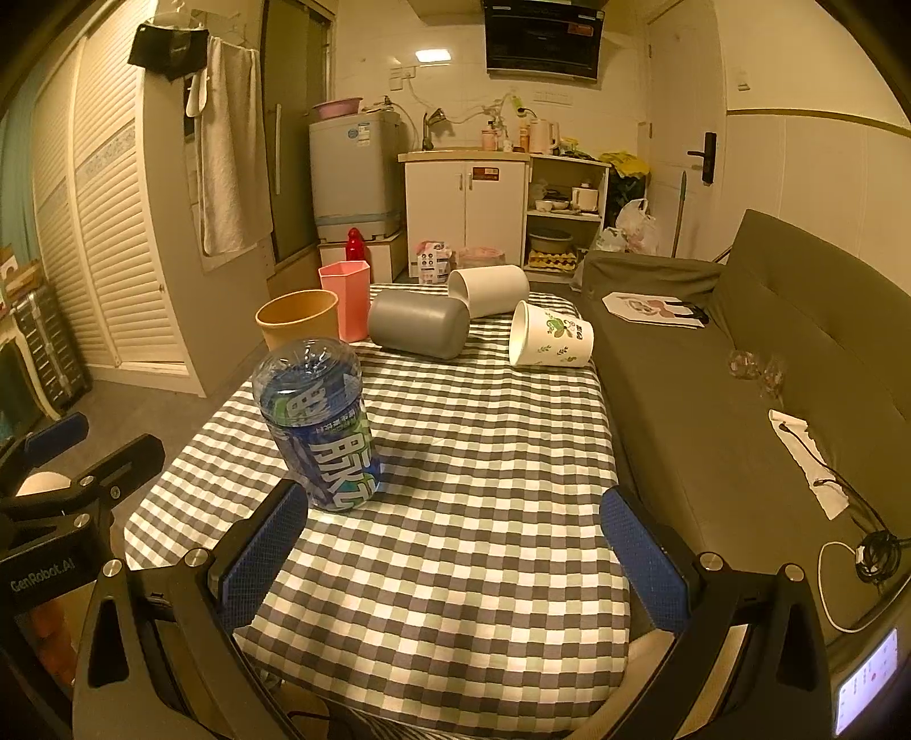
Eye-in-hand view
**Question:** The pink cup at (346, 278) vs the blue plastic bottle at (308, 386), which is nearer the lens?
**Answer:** the blue plastic bottle

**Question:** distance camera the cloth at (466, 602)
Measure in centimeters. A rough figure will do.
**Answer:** 18 cm

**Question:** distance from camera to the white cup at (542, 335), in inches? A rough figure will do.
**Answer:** 14 in

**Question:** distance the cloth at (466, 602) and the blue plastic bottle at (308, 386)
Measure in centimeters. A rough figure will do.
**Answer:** 16 cm

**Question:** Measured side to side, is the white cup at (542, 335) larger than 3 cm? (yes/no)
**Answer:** yes

